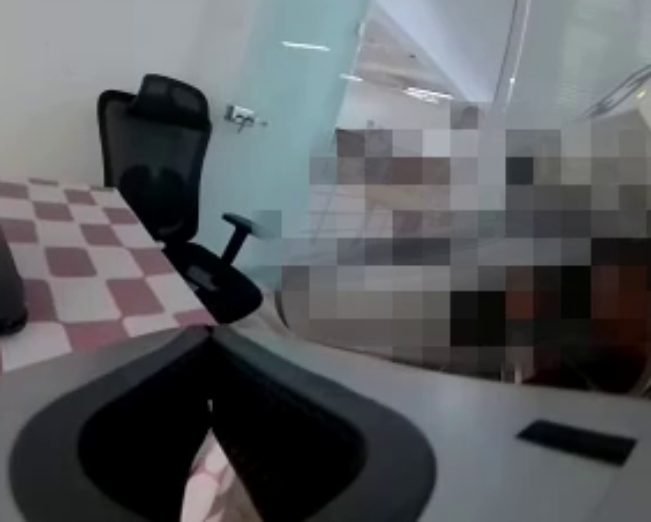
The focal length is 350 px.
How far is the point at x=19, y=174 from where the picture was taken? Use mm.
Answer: 905
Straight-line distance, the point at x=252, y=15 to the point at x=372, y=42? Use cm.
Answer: 115.9
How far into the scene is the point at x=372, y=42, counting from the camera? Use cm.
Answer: 219.0
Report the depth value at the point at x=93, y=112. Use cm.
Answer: 101.6
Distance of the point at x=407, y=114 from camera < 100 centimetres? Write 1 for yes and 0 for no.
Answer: 0
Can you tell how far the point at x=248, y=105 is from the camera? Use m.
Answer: 1.503
